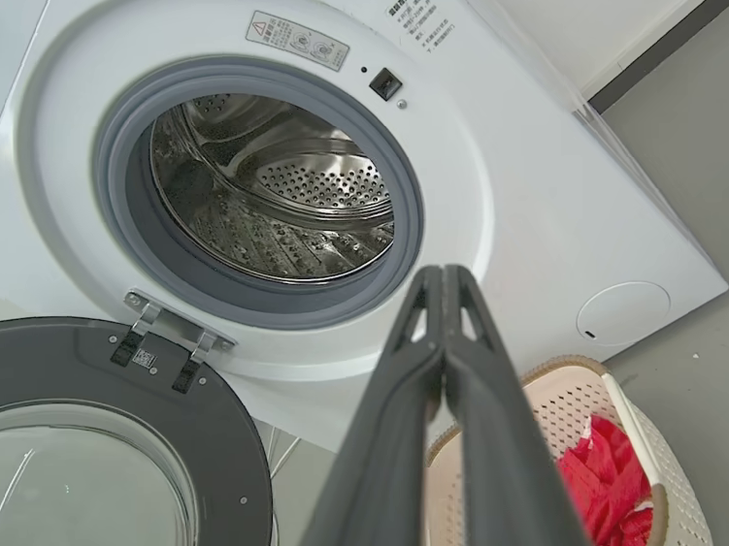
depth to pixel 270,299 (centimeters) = 66.8
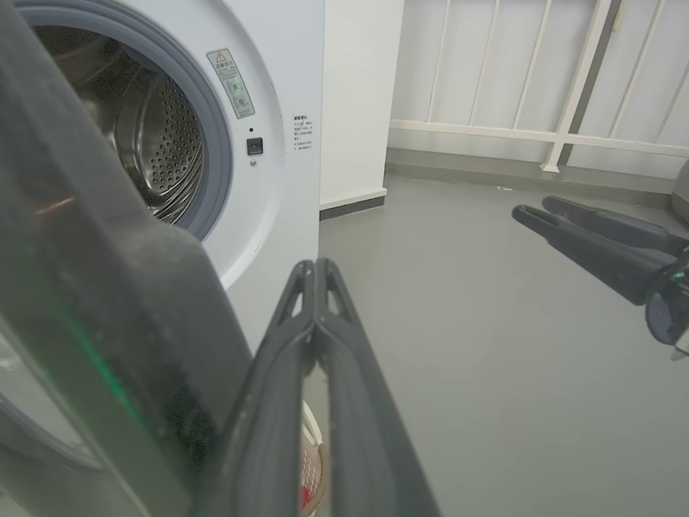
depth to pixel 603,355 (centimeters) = 84.5
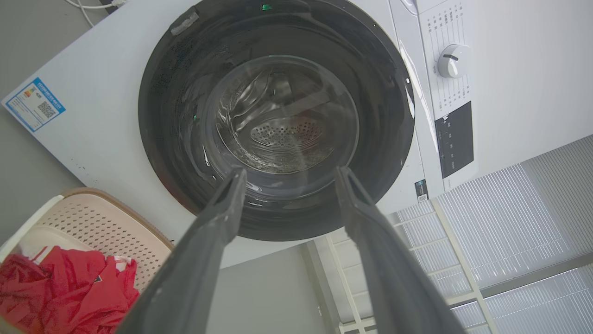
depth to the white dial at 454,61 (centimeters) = 38.8
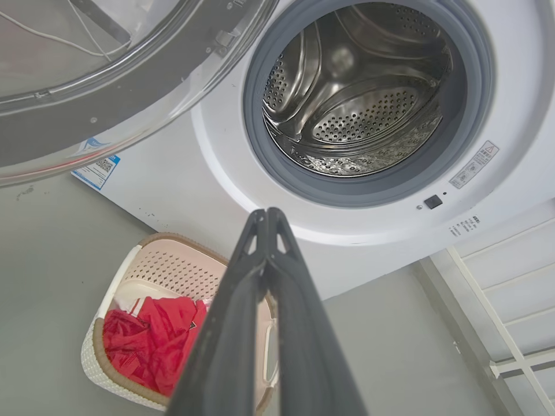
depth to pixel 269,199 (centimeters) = 53.0
